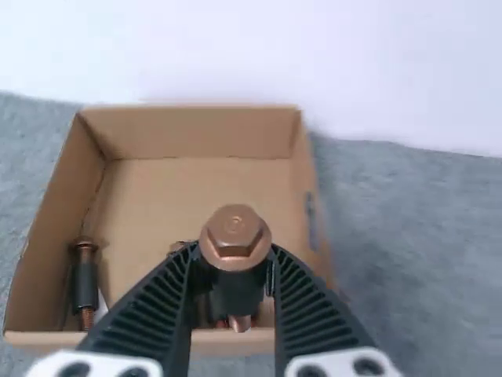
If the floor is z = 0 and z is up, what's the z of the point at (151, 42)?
8.2 centimeters.

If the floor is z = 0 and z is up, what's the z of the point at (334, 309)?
19.0 centimeters.

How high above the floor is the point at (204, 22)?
10.7 centimeters.

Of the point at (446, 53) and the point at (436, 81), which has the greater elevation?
The point at (446, 53).

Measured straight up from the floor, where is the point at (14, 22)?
8.8 centimeters.

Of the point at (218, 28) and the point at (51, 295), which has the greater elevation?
The point at (218, 28).

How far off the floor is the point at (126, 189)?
0.0 centimeters.

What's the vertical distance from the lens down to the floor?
28.2 centimeters.

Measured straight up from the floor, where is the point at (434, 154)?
0.0 centimeters.

